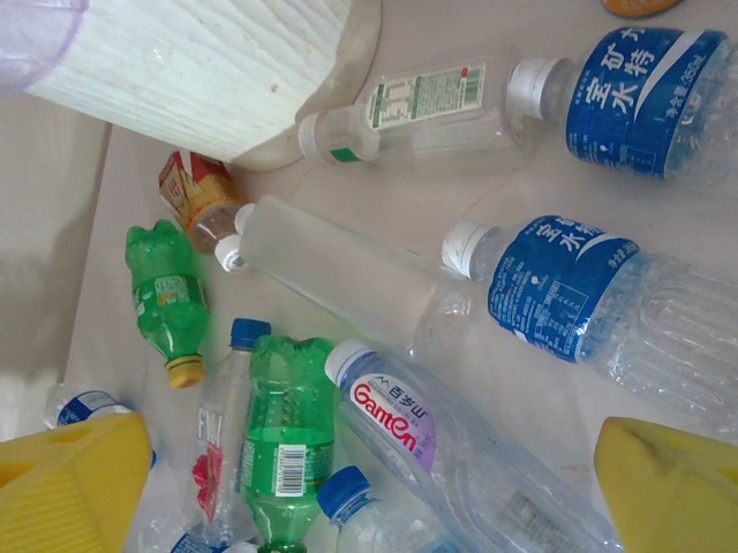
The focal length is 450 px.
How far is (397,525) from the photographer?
0.947ft

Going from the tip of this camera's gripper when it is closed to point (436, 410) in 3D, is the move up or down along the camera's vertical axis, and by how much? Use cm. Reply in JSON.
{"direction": "down", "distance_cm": 3.8}

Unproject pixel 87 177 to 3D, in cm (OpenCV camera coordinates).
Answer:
(-41.8, -14.7, 67.1)

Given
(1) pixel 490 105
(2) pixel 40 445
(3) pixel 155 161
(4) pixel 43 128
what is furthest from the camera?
(4) pixel 43 128

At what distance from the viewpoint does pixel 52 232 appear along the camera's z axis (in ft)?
2.10

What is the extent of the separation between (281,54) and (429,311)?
200mm

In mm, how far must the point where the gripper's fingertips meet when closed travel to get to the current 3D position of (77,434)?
55

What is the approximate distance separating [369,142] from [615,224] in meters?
0.15

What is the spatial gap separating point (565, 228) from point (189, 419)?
377 mm

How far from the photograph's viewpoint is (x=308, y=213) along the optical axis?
313mm

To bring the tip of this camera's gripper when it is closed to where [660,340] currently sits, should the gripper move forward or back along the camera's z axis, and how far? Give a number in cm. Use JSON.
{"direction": "forward", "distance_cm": 7.9}

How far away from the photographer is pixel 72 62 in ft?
0.81

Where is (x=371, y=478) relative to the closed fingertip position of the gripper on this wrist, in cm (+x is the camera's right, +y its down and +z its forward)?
(0.2, 10.3, 21.1)

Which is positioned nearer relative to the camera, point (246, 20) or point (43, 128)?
point (246, 20)

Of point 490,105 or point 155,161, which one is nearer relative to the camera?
point 490,105

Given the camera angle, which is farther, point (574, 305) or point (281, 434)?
point (281, 434)

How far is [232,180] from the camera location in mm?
451

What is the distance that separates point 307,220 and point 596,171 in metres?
0.18

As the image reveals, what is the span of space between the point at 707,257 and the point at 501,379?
0.12 meters

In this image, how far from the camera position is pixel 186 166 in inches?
15.95

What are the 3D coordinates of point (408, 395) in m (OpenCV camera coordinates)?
(0.023, 0.065, 0.247)

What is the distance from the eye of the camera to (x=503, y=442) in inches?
9.11

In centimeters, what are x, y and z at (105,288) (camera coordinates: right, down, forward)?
(-33.3, 1.5, 57.3)

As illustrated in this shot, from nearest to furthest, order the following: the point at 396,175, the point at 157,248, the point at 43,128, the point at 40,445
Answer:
1. the point at 40,445
2. the point at 396,175
3. the point at 157,248
4. the point at 43,128

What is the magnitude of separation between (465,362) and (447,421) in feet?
0.18

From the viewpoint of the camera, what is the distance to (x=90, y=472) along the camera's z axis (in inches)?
3.00

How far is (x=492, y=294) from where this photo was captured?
0.22 m
